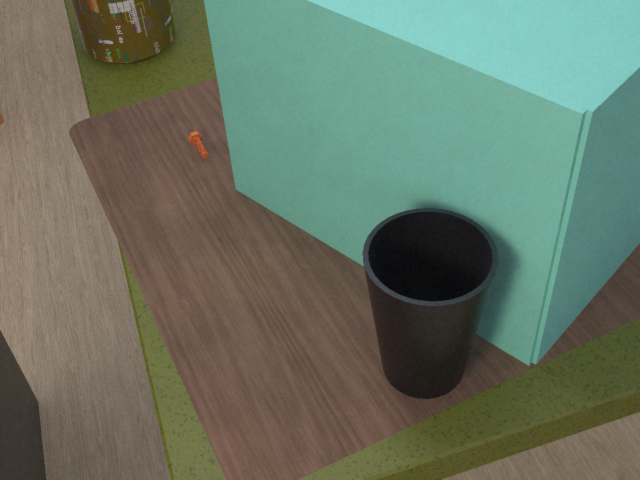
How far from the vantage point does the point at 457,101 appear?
421mm

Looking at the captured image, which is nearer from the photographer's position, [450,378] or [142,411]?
[450,378]

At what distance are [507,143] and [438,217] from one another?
69 mm

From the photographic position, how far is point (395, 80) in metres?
0.444

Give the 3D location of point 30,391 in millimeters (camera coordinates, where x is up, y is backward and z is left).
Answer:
(-289, -1575, 552)

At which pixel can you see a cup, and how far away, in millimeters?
[428,272], 494 millimeters

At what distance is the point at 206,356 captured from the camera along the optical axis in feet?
1.727

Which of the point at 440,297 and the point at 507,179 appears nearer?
the point at 507,179

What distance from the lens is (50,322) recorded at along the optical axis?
5.783 feet

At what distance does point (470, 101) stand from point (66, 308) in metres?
1.524

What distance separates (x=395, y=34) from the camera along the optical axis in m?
0.426

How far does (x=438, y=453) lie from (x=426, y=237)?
12.3 cm

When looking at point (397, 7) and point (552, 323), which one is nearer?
point (397, 7)

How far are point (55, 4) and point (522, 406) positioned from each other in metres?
2.598

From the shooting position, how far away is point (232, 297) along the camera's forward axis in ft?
1.837

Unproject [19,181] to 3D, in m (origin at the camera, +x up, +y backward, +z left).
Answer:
(0.149, -2.097, 0.763)

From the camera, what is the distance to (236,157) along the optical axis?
1.996 ft

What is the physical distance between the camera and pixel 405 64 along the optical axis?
16.99 inches
